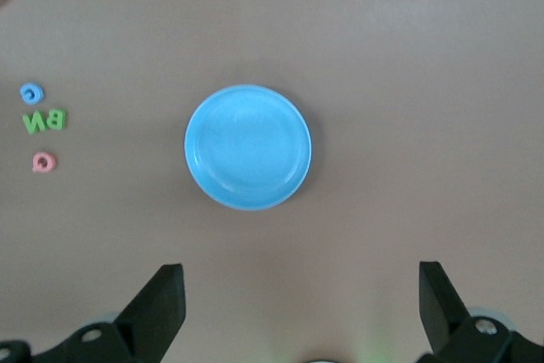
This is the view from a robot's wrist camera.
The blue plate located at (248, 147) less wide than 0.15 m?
No.
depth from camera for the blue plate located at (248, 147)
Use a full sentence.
The blue plate located at (248, 147) is at a depth of 0.640 m.
